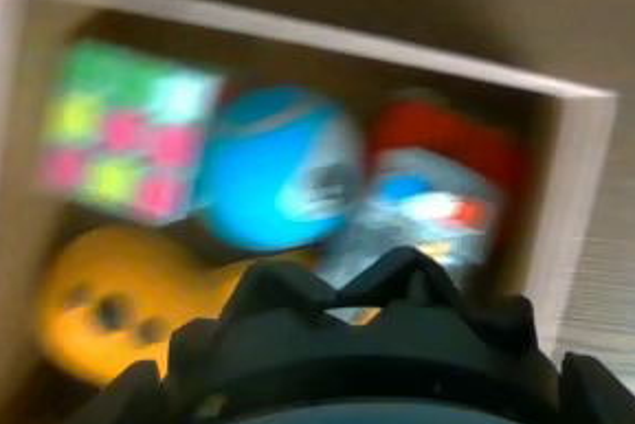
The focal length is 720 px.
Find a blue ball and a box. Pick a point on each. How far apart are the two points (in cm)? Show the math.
Blue ball: at (284, 154), depth ≈ 24.4 cm
Box: at (5, 396), depth ≈ 28.3 cm
Difference in the image plane ≈ 15.0 cm
Depth difference = 28.3 − 24.4 = 3.9 cm
Straight-line distance = √(difference in the image plane² + depth difference²) = √(15.0² + 3.9²) = 15.5 cm
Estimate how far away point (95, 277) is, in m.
0.263
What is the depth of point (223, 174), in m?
0.250
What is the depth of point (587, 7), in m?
0.294
